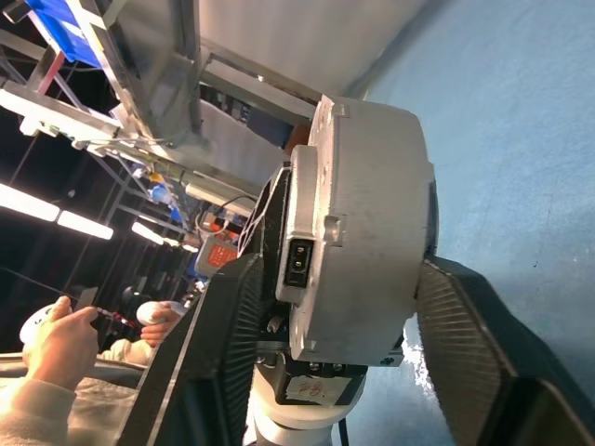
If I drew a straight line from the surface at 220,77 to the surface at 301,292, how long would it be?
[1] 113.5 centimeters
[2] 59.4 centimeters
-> 1
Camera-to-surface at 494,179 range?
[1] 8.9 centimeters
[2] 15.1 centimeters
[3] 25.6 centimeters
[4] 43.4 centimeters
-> 3
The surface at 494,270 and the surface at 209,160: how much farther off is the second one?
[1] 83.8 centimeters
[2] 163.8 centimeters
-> 1
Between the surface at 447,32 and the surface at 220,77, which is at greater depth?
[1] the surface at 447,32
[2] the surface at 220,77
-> 2
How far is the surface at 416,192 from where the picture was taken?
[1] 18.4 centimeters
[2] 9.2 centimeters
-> 2
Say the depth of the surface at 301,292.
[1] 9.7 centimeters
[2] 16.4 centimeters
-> 1
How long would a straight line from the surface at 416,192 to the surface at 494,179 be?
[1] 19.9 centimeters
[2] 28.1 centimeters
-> 1
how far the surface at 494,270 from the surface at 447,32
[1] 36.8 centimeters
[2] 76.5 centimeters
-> 1
